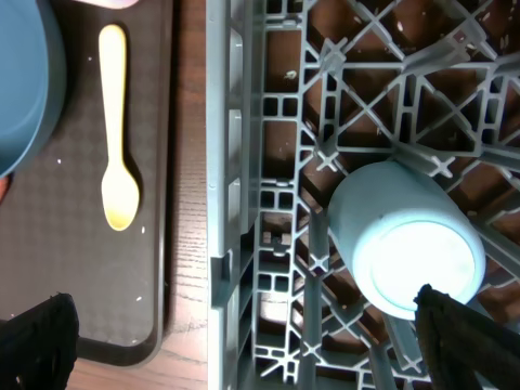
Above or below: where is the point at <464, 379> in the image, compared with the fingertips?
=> below
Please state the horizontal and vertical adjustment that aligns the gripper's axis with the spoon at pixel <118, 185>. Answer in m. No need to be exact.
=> 0.10 m left; 0.04 m down
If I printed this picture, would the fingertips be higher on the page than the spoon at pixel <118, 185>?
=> no
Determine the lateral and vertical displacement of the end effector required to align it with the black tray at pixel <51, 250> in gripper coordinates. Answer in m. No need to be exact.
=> 0.18 m left; 0.11 m down
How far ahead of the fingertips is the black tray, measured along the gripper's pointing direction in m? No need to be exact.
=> about 0.20 m
